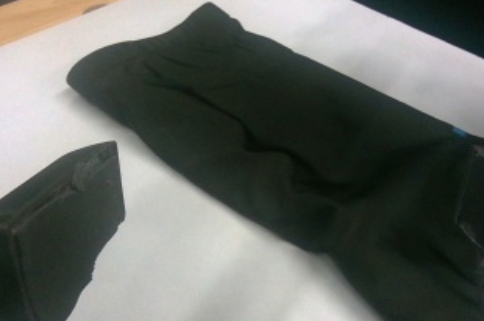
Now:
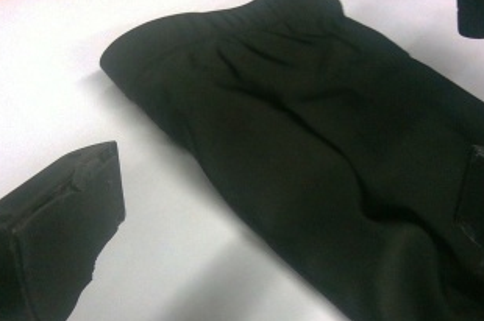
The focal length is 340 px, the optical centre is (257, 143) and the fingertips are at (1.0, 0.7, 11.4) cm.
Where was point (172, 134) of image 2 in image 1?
[119, 120]
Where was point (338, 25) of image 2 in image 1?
[237, 38]
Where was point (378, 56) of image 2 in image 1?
[269, 55]
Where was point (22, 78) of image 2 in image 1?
[14, 98]
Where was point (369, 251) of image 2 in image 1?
[248, 170]
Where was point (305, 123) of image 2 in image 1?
[210, 103]
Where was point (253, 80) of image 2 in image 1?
[172, 79]
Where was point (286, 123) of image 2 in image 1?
[195, 103]
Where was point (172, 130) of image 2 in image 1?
[118, 117]
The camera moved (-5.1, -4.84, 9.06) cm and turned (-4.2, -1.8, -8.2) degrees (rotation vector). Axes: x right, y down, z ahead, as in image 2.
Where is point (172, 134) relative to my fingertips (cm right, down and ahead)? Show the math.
Match in image 1: (119, 120)
Lens distortion: small
With the camera's turn undone = (119, 120) rotated by (4.2, 1.8, 8.2) degrees = (136, 77)
Parallax in y = 77 - 134 = -57 px
Pixels from centre = 77 - 143 = -66 px
Depth = (focal length * move down - pixels from centre * move ahead) / parallax = (340 * (-4.84) - (-66) * 9.06) / (-57) = (-1645.6 - (-597.96)) / (-57) = -1047.64 / (-57) = 18.4 cm
Right of the camera = (x - centre x) * depth / focal length = (172 - 257) * 18.4 / 340 = -4.6 cm
Down from the camera = (y - centre y) * depth / focal length = (134 - 143) * 18.4 / 340 = -0.5 cm
From the fingertips = (right, down, depth) - fingertips = (-4.6, -0.5, 18.4) - (1.0, 0.7, 11.4) = (-5.6, -1.2, 7.0) cm
Between the fingers? no
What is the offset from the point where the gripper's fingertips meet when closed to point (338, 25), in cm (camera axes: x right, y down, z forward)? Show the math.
Match in image 1: (237, 38)
Lens distortion: small
With the camera's turn undone = (237, 38) rotated by (4.2, 1.8, 8.2) degrees = (265, 9)
Parallax in x = 265 - 338 = -73 px
Pixels from centre = 265 - 257 = 8 px
Depth = (focal length * move right - pixels from centre * move ahead) / parallax = (340 * (-5.1) - 8 * 9.06) / (-73) = (-1734 - 72.48) / (-73) = -1806.48 / (-73) = 24.7 cm
Right of the camera = (x - centre x) * depth / focal length = (338 - 257) * 24.7 / 340 = 5.9 cm
Down from the camera = (y - centre y) * depth / focal length = (25 - 143) * 24.7 / 340 = -8.6 cm
From the fingertips = (right, down, depth) - fingertips = (5.9, -8.6, 24.7) - (1.0, 0.7, 11.4) = (4.9, -9.3, 13.3) cm
Between the fingers? no
